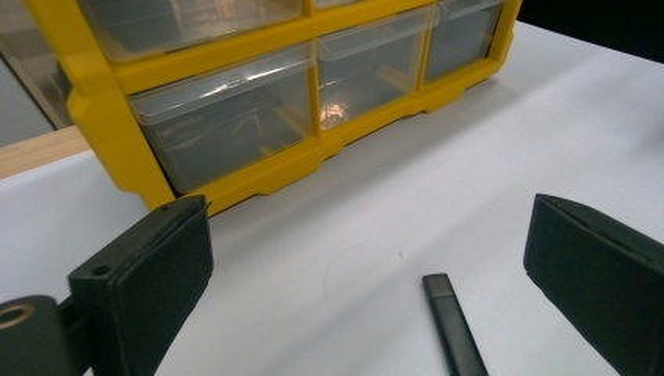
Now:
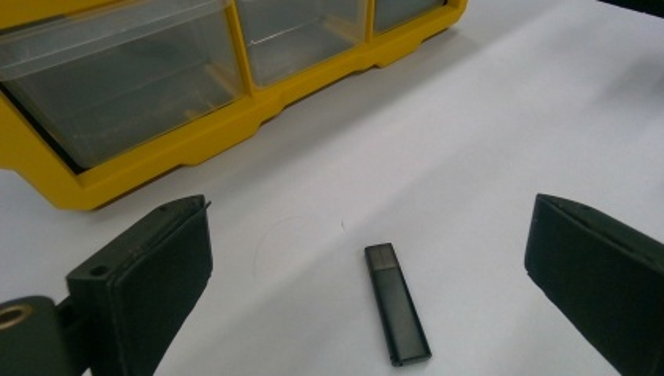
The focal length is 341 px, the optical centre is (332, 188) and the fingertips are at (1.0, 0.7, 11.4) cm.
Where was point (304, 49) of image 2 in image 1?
[361, 95]
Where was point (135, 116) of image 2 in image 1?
[223, 152]
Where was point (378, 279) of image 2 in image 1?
[436, 305]
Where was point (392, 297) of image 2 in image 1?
[450, 322]
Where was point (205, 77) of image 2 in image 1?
[277, 118]
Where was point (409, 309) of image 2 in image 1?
[466, 333]
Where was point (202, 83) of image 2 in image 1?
[274, 123]
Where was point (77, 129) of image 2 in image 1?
[181, 162]
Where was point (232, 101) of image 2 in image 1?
[301, 140]
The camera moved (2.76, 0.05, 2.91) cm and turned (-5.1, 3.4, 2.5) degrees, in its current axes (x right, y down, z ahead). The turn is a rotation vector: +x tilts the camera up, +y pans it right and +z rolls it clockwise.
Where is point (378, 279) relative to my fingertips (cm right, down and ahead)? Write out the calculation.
In image 1: (436, 305)
Lens distortion: small
Without the rotation = (436, 305) rotated by (5.1, -3.4, -2.5) degrees = (416, 266)
Shift in x = 416 − 378 = 38 px
Pixels from centre = 416 − 332 = 84 px
Depth = (focal length × move right − pixels from centre × move ahead) / shift = (341 × 2.76 − 84 × 2.91) / 38 = (941.16 − 244.44) / 38 = 696.72 / 38 = 18.3 cm
Right of the camera = (x − centre x) × depth / focal length = (378 − 332) × 18.3 / 341 = 2.5 cm
Down from the camera = (y − centre y) × depth / focal length = (279 − 188) × 18.3 / 341 = 4.9 cm
Offset = (right, down, depth) − fingertips = (2.5, 4.9, 18.3) − (1.0, 0.7, 11.4) = (1.5, 4.2, 6.9) cm
Between the fingers? no
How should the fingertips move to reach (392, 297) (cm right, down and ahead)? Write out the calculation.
In image 1: (450, 322)
Lens distortion: small
Without the rotation = (450, 322) rotated by (5.1, -3.4, -2.5) degrees = (429, 281)
Shift in x = 429 − 392 = 37 px
Pixels from centre = 429 − 332 = 97 px
Depth = (focal length × move right − pixels from centre × move ahead) / shift = (341 × 2.76 − 97 × 2.91) / 37 = (941.16 − 282.27) / 37 = 658.89 / 37 = 17.8 cm
Right of the camera = (x − centre x) × depth / focal length = (392 − 332) × 17.8 / 341 = 3.1 cm
Down from the camera = (y − centre y) × depth / focal length = (297 − 188) × 17.8 / 341 = 5.7 cm
Offset = (right, down, depth) − fingertips = (3.1, 5.7, 17.8) − (1.0, 0.7, 11.4) = (2.1, 5.0, 6.4) cm
Between the fingers? no
